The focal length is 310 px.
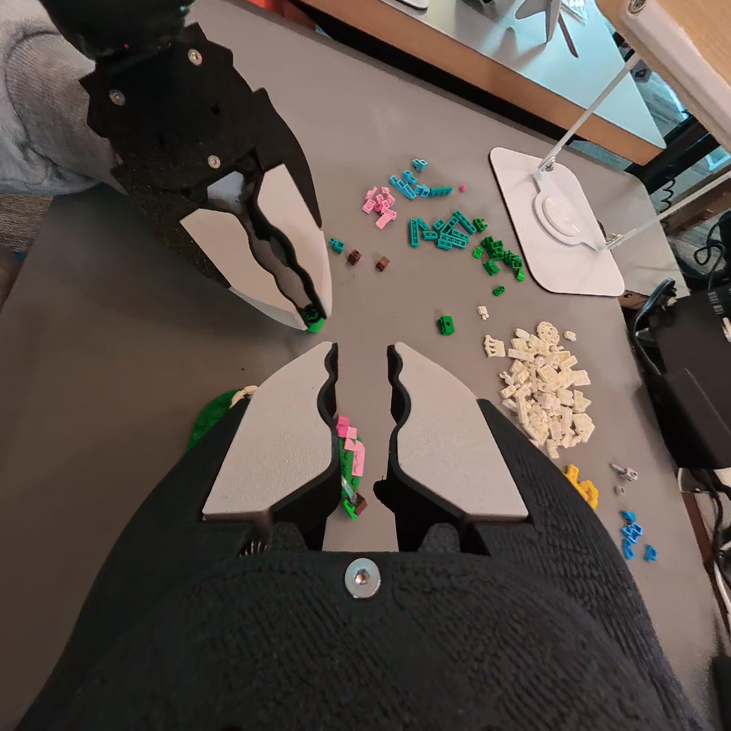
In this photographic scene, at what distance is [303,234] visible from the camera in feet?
0.614

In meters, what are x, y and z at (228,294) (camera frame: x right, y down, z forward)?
(-0.103, -0.053, 0.230)

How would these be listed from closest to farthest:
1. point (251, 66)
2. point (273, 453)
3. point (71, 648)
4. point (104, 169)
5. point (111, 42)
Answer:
point (71, 648) → point (273, 453) → point (111, 42) → point (104, 169) → point (251, 66)

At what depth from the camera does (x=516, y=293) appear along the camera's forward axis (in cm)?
33.9

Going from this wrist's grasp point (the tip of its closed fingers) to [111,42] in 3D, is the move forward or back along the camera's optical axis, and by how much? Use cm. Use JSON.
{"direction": "back", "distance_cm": 4.5}

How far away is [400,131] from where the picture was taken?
365 millimetres

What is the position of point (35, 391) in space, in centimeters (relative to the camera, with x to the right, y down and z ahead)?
(-18.7, 1.5, 17.4)

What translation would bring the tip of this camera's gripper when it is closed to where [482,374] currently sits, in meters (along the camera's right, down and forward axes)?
(0.110, 0.016, 0.142)

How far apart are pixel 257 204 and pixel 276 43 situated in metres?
0.319

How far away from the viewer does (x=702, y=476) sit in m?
0.336

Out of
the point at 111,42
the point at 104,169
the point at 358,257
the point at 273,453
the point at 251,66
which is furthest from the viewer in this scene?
the point at 251,66

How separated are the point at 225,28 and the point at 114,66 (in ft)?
0.969

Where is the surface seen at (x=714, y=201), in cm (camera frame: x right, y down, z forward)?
(222.9, -105.1, 196.2)

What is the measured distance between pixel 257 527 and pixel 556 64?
0.724m

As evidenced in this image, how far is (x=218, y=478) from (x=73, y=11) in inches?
4.99

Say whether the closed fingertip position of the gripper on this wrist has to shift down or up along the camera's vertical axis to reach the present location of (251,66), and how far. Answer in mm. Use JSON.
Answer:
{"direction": "up", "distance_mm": 302}

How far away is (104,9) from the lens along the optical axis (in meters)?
0.081

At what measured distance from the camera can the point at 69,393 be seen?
0.179m

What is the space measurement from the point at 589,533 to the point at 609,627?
0.016m

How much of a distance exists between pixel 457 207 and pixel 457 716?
400 millimetres

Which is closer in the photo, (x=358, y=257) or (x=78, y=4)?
(x=78, y=4)

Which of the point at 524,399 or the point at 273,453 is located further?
the point at 524,399

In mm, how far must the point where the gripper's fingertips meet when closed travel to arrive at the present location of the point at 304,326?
82

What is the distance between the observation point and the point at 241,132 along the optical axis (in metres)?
0.159

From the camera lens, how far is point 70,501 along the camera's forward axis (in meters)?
0.164

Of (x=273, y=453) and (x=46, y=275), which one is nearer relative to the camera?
(x=273, y=453)

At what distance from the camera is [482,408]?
91 millimetres
